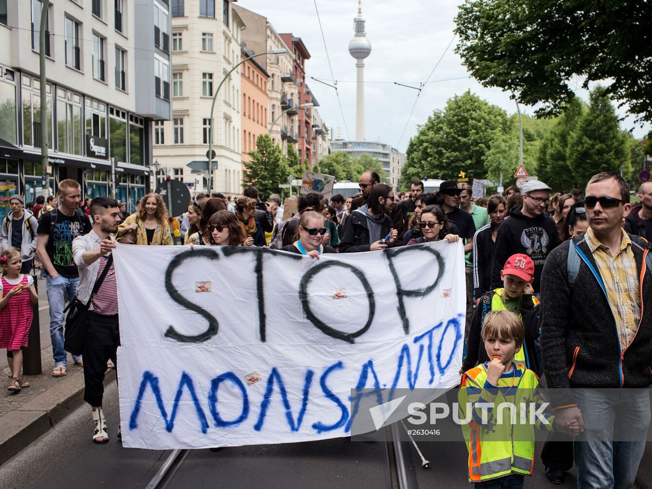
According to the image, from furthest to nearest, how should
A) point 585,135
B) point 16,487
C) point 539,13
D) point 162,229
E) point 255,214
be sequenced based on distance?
point 585,135, point 539,13, point 255,214, point 162,229, point 16,487

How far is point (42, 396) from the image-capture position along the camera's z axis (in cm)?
622

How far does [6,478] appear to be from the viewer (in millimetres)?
4769

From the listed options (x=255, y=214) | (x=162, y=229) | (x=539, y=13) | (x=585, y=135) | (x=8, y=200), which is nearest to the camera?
(x=162, y=229)

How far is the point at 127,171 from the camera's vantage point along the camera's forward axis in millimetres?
34271

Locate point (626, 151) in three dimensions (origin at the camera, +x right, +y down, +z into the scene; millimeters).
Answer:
(27201, -8425, 64791)

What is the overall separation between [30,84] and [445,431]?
857 inches

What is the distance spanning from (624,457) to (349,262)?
251 cm

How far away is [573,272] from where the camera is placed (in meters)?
3.30

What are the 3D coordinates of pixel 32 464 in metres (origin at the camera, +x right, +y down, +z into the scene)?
(-2.06, 1.54, 5.04)

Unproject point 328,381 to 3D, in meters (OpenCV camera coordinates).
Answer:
(0.02, 0.97, 5.09)

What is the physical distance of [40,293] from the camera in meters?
14.2

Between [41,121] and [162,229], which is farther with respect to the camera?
[41,121]

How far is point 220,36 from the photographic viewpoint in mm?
55076

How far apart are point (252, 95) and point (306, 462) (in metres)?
66.0

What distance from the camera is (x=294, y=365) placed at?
510 cm

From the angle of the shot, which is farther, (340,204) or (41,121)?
(41,121)

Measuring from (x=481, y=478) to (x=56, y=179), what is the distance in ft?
83.6

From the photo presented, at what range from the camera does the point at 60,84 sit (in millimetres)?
26522

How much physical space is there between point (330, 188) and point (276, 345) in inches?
572

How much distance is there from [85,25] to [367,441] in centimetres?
2709

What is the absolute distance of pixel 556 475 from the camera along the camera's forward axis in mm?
4652

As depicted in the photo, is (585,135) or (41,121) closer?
(41,121)
